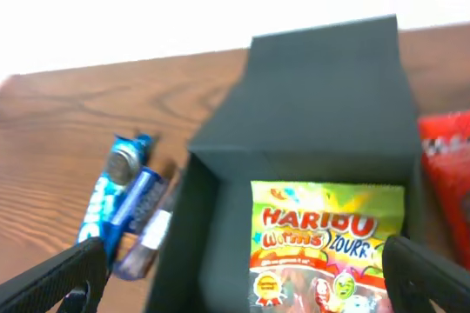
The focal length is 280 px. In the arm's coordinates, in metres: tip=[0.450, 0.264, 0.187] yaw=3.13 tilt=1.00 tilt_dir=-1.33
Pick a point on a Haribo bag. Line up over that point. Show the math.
Haribo bag: at (325, 224)
Where the gripper would land: (316, 294)
Error right in the picture ≈ 0.014 m
Error up in the picture ≈ 0.056 m
Picture right, in the arm's axes = (cos(yaw), sin(yaw)) = (cos(3.13), sin(3.13)) = (-1.000, 0.012)
Picture up, in the arm's axes = (-sin(yaw), cos(yaw)) = (-0.012, -1.000)
Move = error right × picture right + error up × picture up = 0.014 × (-1.000, 0.012) + 0.056 × (-0.012, -1.000) = (-0.015, -0.056) m
Goal = tip + move = (0.450, 0.264) + (-0.015, -0.056) = (0.435, 0.208) m
Length of the move = √((-0.015)² + (-0.056)²) = 0.058 m
Lined up to begin with (within 0.02 m)? 0.058 ≥ 0.02, so no
